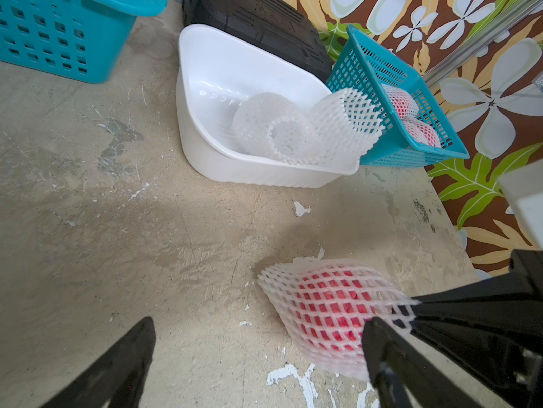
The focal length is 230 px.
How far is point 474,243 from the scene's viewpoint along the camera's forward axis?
0.65 m

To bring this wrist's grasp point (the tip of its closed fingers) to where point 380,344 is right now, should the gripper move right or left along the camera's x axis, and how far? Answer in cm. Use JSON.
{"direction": "right", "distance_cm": 4.4}

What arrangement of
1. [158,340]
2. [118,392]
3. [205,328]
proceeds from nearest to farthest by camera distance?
[118,392] → [158,340] → [205,328]

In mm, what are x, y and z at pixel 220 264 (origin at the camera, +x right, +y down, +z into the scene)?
(-50, 55, 221)

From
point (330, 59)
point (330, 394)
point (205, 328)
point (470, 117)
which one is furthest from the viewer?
point (470, 117)

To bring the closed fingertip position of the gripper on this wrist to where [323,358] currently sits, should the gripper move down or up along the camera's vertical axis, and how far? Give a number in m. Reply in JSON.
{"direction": "down", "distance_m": 0.061}

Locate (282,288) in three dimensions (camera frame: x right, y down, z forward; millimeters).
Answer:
(9, 71, 208)

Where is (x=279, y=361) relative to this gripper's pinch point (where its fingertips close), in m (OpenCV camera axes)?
(0.012, 0.090, 0.122)

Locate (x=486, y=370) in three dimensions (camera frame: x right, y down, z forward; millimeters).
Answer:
(136, 98, 152)

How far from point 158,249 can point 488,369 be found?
0.25 meters

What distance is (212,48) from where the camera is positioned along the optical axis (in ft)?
0.86

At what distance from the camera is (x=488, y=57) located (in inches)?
24.78

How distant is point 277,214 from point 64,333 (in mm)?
213

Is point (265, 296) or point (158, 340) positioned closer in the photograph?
point (158, 340)

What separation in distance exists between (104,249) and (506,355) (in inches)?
10.81

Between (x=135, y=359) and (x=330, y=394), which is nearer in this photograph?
(x=135, y=359)

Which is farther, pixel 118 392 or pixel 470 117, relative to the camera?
pixel 470 117

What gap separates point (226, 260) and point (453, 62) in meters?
0.83

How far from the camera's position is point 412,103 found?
0.60 meters

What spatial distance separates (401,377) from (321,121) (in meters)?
0.22

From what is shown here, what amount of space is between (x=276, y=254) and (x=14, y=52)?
11.18 inches

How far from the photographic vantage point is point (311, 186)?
1.079ft

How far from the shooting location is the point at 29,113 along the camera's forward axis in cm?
17.6

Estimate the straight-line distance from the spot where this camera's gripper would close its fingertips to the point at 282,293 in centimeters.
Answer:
11.2

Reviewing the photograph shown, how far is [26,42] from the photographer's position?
163 millimetres

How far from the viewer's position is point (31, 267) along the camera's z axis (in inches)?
5.69

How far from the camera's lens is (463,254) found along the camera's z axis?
59.0 centimetres
